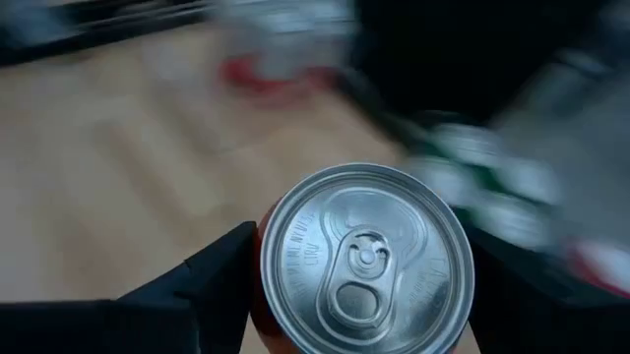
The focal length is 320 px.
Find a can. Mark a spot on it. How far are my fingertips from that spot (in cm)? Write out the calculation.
Where the fingertips would meet: pixel (349, 233), depth ≈ 10.9 cm
Can: pixel (364, 278), depth ≈ 8.5 cm
Forward = object depth − fingertip depth = 8.5 − 10.9 = -2.4 cm
Right of the fingertips ≈ 0.2 cm
Down from the fingertips ≈ 0.8 cm
Distance = √(forward² + right² + down²) = √((-2.4)² + 0.2² + 0.8²) = 2.5 cm
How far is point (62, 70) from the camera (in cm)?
40.8
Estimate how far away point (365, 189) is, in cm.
9.9
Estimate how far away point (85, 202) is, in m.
0.326
